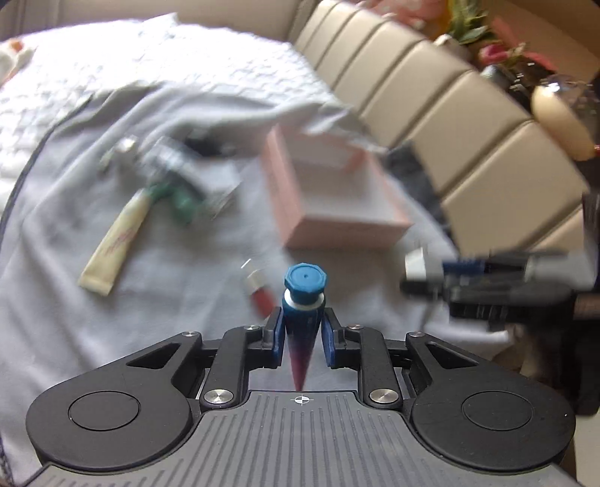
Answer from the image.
Q1. I need the depth offset of pixel (328,197) relative to pixel (433,448), please.
A1. About 43.4 cm.

Q2. depth of pixel (78,151)
A2. Maybe 31.3 cm.

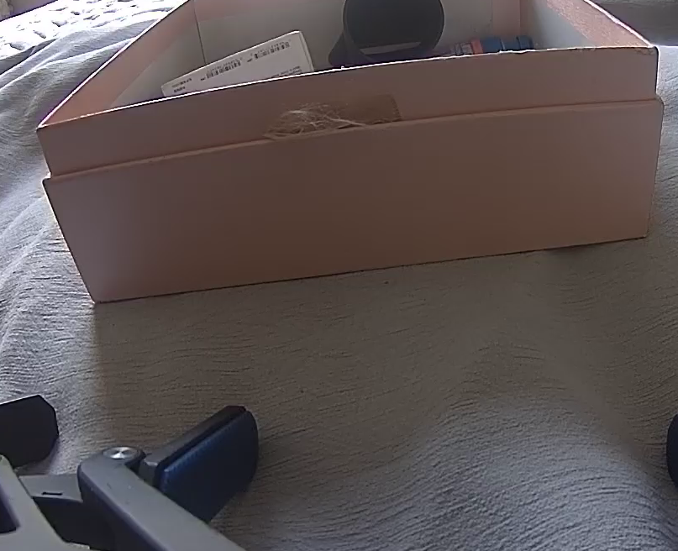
Q3. I need the depth offset of pixel (135,224) relative to pixel (44,420), please.
A3. About 5.3 cm.

Q4. depth of pixel (220,548)
A4. Maybe 6.9 cm.

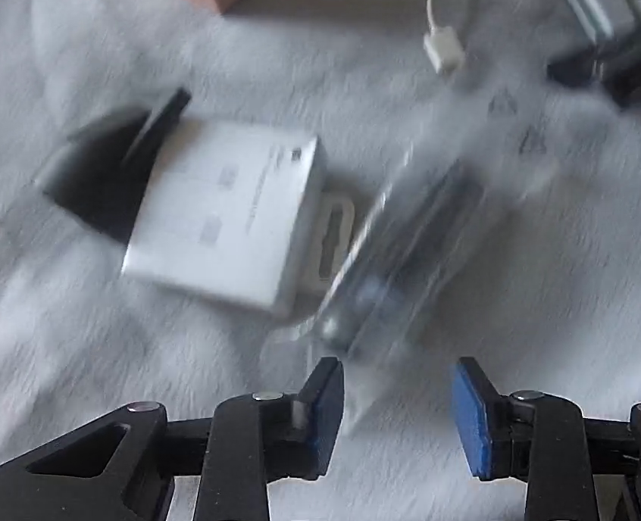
Q5. depth of pixel (584,297)
A5. Maybe 21.0 cm.

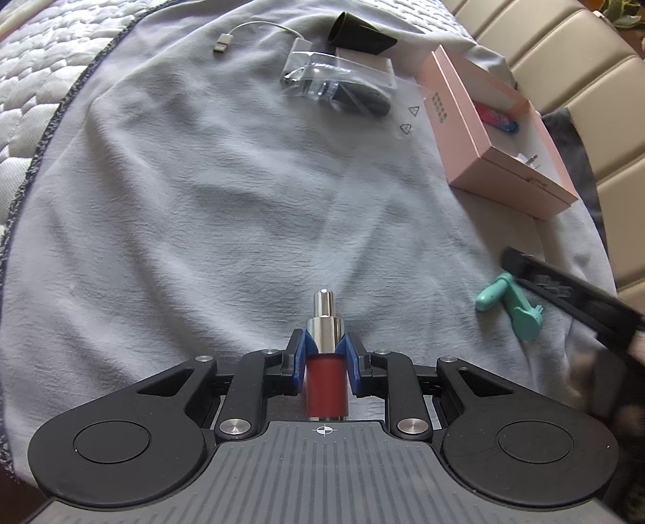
Q6. depth of pixel (125,264)
A6. Maybe 16.1 cm.

